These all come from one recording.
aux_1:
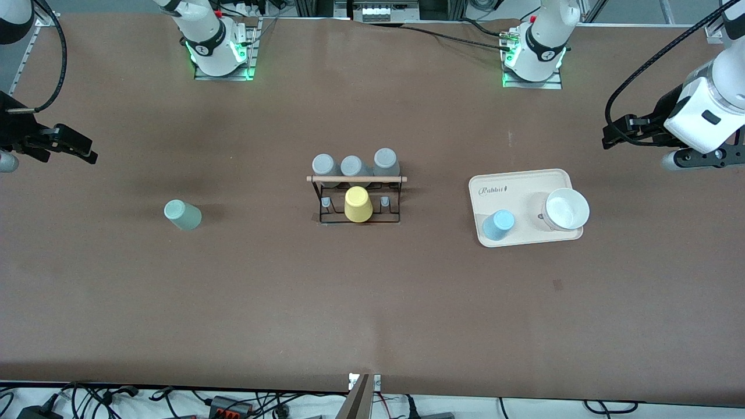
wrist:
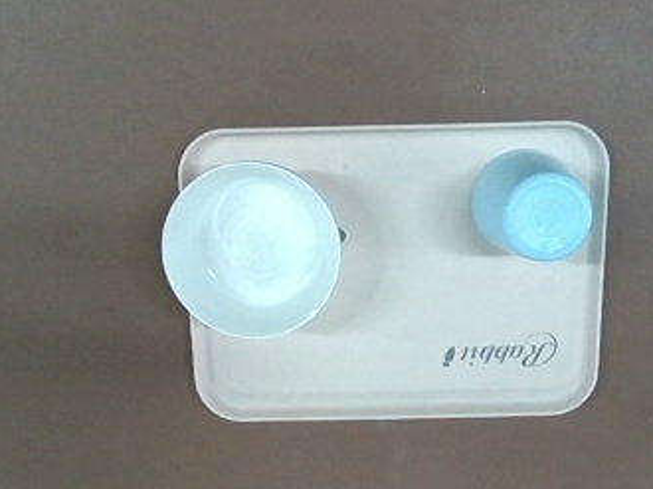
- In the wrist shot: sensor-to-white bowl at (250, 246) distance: 0.55 m
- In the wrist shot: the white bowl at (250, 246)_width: 0.12 m
